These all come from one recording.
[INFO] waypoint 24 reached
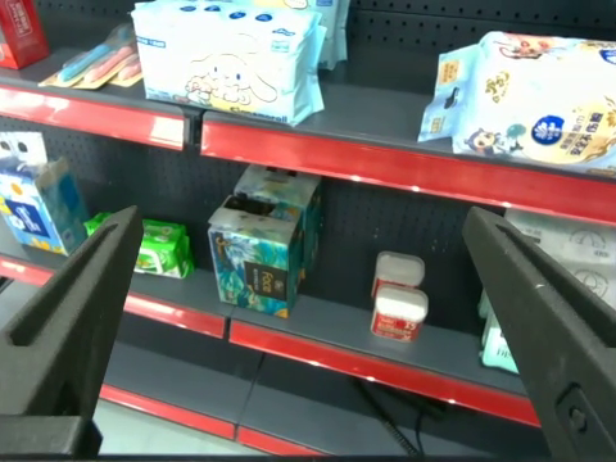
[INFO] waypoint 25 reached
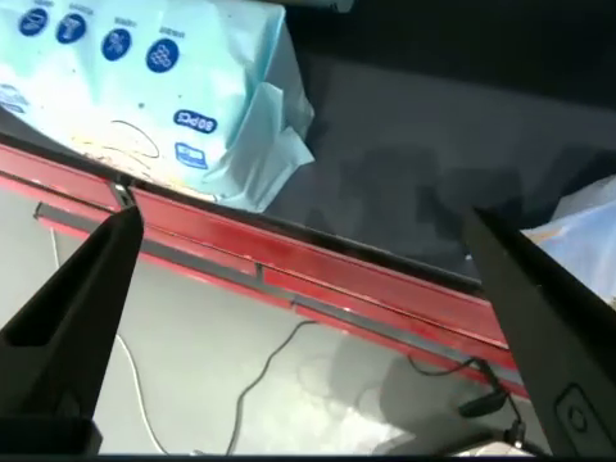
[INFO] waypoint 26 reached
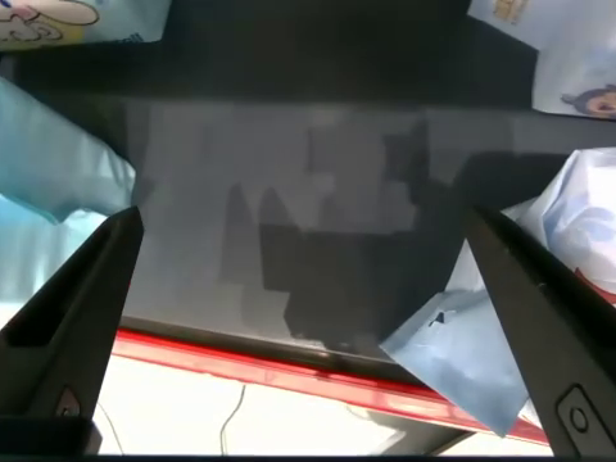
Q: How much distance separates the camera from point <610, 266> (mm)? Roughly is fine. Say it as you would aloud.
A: one hundred ten millimetres
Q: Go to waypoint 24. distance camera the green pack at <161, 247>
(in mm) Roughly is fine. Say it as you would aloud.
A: seven hundred thirty-eight millimetres
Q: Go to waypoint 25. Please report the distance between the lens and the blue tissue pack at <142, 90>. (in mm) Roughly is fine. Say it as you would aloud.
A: two hundred twenty-nine millimetres
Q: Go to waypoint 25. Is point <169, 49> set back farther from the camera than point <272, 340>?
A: no
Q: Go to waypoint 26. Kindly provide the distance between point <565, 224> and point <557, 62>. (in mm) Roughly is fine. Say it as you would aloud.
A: one hundred twenty-five millimetres
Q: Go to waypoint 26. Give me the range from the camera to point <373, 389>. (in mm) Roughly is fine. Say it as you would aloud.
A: two hundred eleven millimetres
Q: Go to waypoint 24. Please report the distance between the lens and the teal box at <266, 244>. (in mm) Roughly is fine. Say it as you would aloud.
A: six hundred thirty-nine millimetres
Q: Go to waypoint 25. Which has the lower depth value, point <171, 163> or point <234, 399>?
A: point <171, 163>
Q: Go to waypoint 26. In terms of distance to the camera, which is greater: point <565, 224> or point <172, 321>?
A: point <172, 321>
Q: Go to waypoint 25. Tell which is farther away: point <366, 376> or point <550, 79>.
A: point <366, 376>
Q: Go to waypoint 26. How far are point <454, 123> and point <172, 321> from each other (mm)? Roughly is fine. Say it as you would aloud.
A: one hundred eighty-five millimetres
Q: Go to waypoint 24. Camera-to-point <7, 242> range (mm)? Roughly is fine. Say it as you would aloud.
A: eight hundred seven millimetres
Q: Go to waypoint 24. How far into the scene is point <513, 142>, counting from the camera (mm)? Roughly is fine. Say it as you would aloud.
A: four hundred thirty-two millimetres
